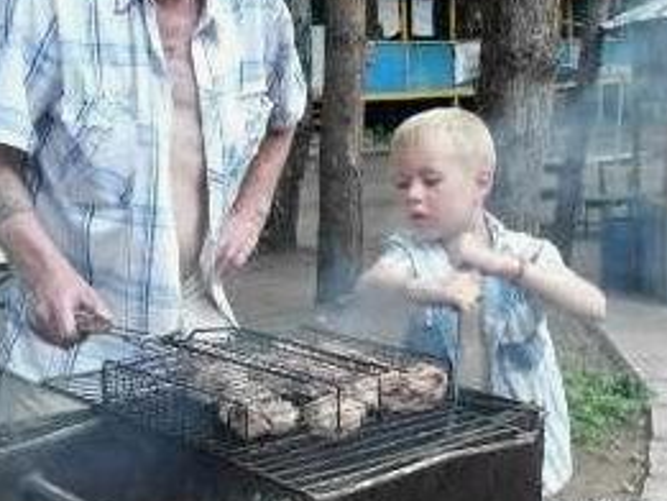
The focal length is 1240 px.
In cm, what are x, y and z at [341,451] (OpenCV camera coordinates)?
(1, 34, 212)

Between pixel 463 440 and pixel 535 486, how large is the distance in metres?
0.25

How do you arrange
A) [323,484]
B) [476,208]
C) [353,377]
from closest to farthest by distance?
[323,484]
[353,377]
[476,208]

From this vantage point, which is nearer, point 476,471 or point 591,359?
point 476,471

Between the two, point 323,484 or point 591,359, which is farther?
point 591,359

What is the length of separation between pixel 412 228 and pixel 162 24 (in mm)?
723

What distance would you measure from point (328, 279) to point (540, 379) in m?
5.42

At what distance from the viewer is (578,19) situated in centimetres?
3483

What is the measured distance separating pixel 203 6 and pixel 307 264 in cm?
844

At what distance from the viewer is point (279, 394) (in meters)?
2.19

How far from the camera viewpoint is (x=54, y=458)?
2.31 meters

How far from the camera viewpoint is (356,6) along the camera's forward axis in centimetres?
838

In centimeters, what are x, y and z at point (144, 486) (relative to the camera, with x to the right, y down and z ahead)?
(-36, 45, 236)

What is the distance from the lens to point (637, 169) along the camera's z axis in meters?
12.3

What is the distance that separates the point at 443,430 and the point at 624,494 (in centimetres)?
343

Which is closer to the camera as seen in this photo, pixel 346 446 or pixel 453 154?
pixel 346 446

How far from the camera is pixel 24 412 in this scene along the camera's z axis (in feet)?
9.30

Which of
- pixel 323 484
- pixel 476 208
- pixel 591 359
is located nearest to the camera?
pixel 323 484

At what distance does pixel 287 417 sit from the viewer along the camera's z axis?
2.13 m

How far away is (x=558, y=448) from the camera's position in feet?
9.27

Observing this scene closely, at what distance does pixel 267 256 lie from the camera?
1148 centimetres

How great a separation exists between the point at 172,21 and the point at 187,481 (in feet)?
3.56

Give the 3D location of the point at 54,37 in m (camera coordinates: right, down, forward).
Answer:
(-0.59, -0.45, 2.66)
